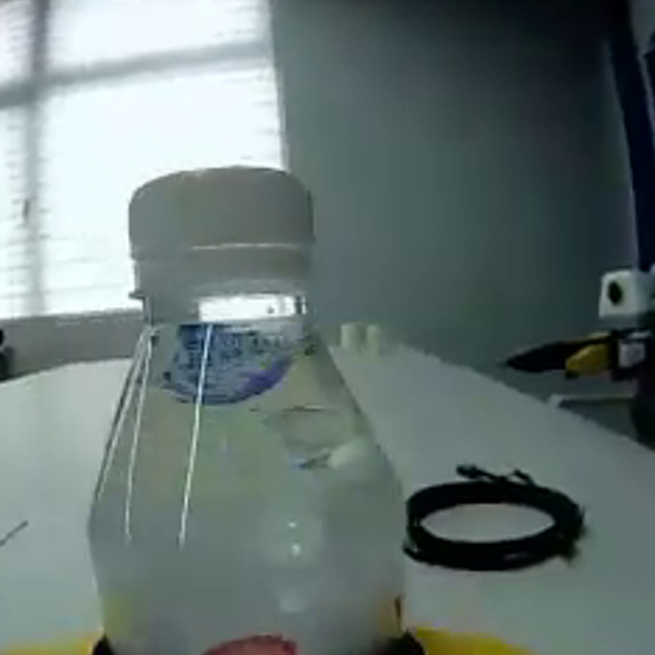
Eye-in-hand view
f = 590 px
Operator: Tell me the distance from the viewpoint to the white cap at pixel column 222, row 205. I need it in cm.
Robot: Somewhere near 8.7cm.
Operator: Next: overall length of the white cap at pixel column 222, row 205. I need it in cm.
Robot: Roughly 3.0cm at its longest.
